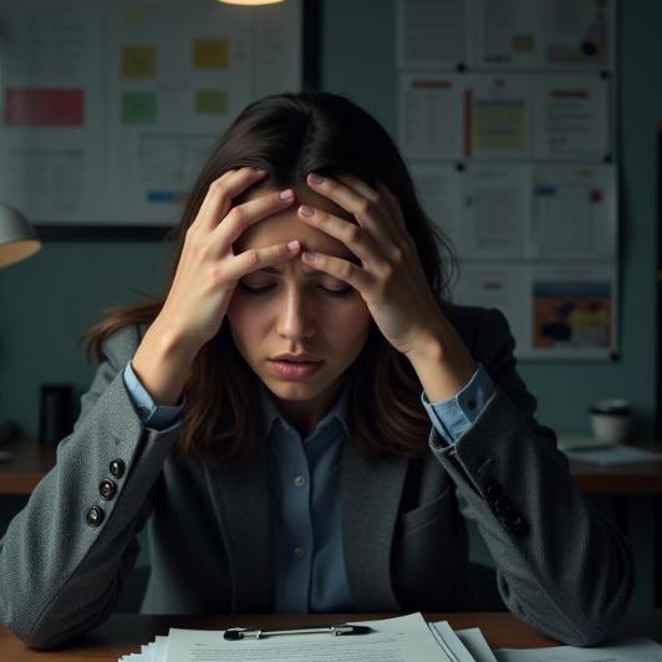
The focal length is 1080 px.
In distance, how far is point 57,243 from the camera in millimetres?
3074

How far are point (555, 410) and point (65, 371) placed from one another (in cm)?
142

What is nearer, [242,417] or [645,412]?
[242,417]

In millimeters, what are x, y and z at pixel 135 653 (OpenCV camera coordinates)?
(-201, 332, 1099)

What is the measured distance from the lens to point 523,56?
10.2 ft

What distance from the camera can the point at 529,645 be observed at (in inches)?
46.0

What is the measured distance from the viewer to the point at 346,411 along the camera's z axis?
4.77 ft

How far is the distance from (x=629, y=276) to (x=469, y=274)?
1.51 ft

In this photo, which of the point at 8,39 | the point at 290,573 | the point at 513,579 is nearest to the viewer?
the point at 513,579

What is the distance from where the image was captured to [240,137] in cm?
142

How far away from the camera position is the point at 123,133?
3.07 meters

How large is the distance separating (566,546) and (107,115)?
2245mm

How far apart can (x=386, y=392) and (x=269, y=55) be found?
1851mm

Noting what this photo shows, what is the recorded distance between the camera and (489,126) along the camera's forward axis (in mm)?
3113

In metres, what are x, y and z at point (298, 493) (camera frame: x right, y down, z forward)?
(-0.04, 0.22, 1.44)

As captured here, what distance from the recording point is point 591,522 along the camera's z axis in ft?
4.00

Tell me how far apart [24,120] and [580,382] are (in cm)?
176

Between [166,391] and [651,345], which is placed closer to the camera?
[166,391]

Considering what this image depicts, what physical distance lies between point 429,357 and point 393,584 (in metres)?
0.36

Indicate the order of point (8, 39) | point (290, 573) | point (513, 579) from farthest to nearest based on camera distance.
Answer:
1. point (8, 39)
2. point (290, 573)
3. point (513, 579)

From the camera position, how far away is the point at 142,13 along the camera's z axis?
3.06 metres

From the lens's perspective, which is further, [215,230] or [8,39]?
[8,39]

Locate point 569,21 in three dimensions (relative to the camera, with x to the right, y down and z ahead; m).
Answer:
(0.67, -0.88, 3.09)
